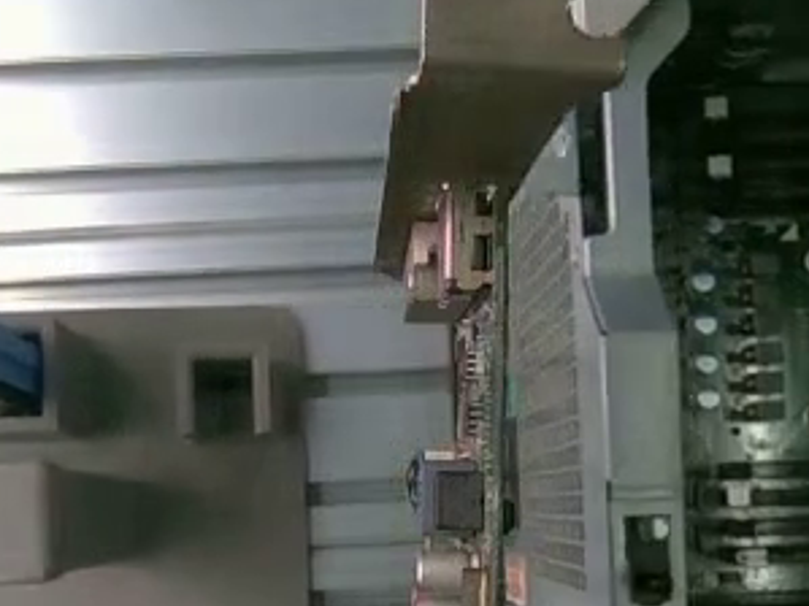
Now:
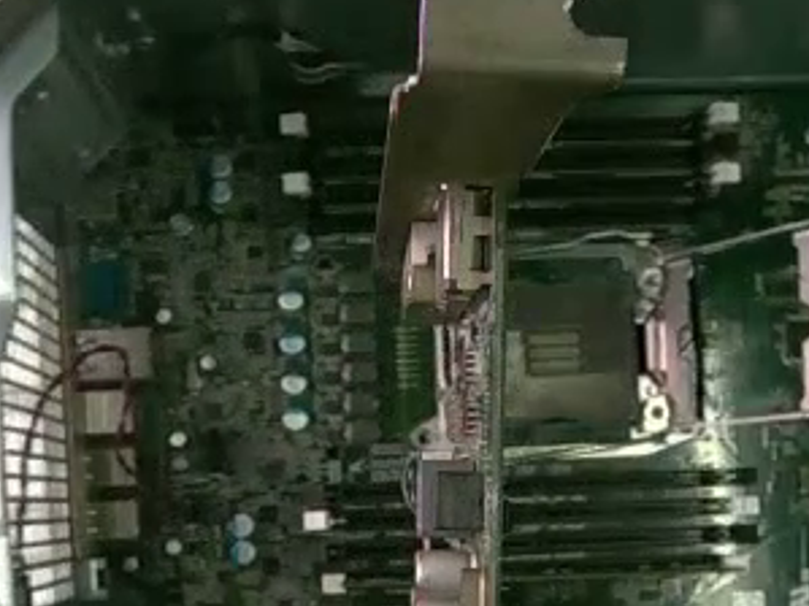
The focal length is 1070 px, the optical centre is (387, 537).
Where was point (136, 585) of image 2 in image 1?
hidden
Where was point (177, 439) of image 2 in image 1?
hidden
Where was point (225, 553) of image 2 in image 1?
hidden
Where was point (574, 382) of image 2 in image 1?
out of view
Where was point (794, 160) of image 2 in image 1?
out of view
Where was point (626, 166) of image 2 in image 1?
out of view
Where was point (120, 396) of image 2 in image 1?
hidden
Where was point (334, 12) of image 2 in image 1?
out of view
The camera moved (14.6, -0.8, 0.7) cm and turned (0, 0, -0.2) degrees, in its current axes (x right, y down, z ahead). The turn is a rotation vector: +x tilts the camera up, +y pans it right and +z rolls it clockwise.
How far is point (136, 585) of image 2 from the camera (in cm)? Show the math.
Same point in image 1: hidden, so can't triangulate
Estimated depth ≈ 37.4 cm
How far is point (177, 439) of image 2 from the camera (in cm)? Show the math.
Same point in image 1: hidden, so can't triangulate
Estimated depth ≈ 36.3 cm
